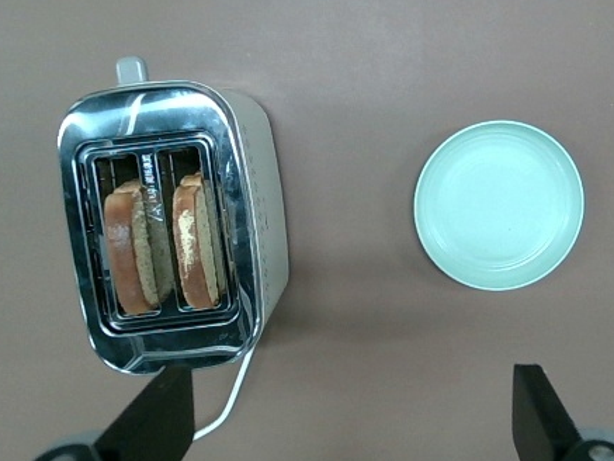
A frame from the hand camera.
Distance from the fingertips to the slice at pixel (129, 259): 0.313 metres.
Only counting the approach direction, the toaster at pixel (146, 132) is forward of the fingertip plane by 0.287 metres.
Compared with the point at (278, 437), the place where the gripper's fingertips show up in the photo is higher.
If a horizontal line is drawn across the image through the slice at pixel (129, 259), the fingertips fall below it.
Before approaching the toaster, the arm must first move 0.189 metres to the left and 0.068 metres up.
